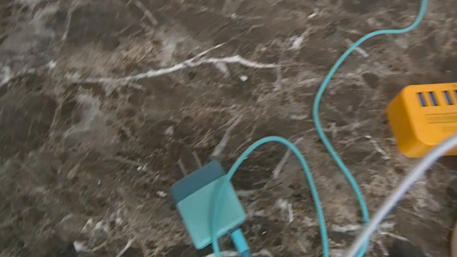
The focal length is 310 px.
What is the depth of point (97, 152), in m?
0.27
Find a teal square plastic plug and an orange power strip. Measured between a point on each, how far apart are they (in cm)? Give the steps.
Teal square plastic plug: pixel (197, 188), depth ≈ 22.7 cm
Orange power strip: pixel (431, 111), depth ≈ 24.8 cm
Gap in the image plane ≈ 19.2 cm
Depth gap = 24.8 − 22.7 = 2.1 cm
Straight-line distance = √(gap in the image plane² + depth gap²) = √(19.2² + 2.1²) = 19.3 cm
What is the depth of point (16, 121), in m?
0.28
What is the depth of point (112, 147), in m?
0.27
